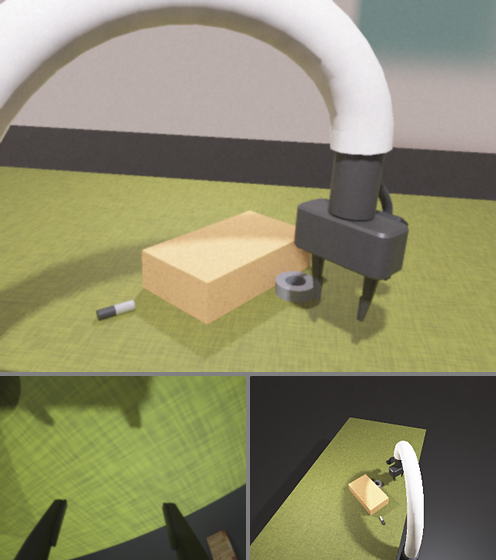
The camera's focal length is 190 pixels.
Which one's further back, the point at x=196, y=473 or the point at x=71, y=548? Answer: the point at x=71, y=548
Tell me the distance from the viewpoint to the point at x=186, y=478. Answer: about 16.9 cm
I'd like the distance from the camera to the point at x=134, y=448. Answer: about 15.1 cm
what is distance of the point at x=192, y=376 to the camera Answer: about 11.7 cm
Guess how far the point at x=98, y=467 is from the lens. Answer: about 16.1 cm
What's the camera depth reading for the point at x=226, y=397? Answer: about 12.5 cm
